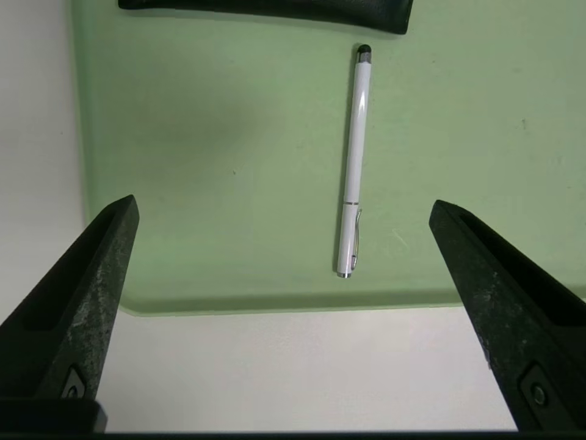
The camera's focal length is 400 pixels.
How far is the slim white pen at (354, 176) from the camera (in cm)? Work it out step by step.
Real span ~ 14.0 cm
Edges: (346, 277), (365, 44)
Span in the image = sqrt((365 - 346)**2 + (277 - 44)**2) = 234 px
Distance from the camera = focal length * real span / span in the image = 400 * 14.0 / 234 = 23.9 cm
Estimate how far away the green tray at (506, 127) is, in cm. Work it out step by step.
Real span ~ 17.3 cm
Edges: (357, 27), (357, 307)
Span in the image = 307 - 27 = 280 px
Distance from the camera = focal length * real span / span in the image = 400 * 17.3 / 280 = 24.7 cm
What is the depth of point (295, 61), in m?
0.232
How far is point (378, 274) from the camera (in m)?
0.256
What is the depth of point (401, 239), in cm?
25.3
